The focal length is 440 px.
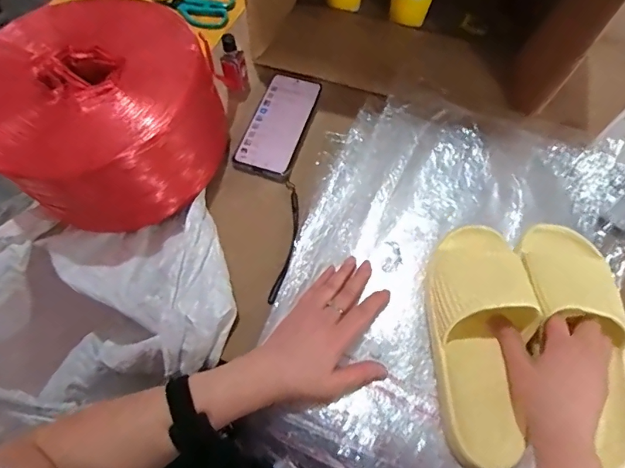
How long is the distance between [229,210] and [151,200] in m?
0.100

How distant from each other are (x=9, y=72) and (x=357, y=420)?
23.07 inches

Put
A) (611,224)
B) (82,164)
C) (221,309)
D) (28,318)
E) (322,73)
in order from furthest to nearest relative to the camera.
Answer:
(322,73)
(28,318)
(611,224)
(221,309)
(82,164)

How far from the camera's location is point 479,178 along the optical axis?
56.3cm

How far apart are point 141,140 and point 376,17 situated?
461mm

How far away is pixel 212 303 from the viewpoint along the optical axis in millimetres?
484

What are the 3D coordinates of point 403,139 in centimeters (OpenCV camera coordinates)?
(12.1, -12.7, 57.9)

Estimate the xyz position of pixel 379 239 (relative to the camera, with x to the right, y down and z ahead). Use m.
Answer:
(0.081, 0.006, 0.533)

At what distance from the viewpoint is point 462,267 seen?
0.491 metres

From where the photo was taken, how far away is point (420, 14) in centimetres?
67.6

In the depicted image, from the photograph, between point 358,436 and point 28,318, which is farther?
point 28,318

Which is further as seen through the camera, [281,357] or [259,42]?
[259,42]

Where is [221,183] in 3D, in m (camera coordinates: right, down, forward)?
(-0.118, -0.065, 0.571)

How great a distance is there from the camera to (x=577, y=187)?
55.4 cm

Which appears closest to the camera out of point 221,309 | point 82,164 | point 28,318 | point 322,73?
point 82,164

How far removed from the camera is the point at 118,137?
0.429m

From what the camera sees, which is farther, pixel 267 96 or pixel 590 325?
pixel 267 96

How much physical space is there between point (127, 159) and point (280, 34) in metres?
0.389

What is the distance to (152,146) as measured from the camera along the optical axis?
0.443 metres

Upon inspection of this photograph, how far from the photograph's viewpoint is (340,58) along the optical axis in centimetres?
74.2

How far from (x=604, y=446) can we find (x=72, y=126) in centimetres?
62.1

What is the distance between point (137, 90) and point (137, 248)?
18.1cm

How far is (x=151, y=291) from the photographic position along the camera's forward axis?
503 millimetres
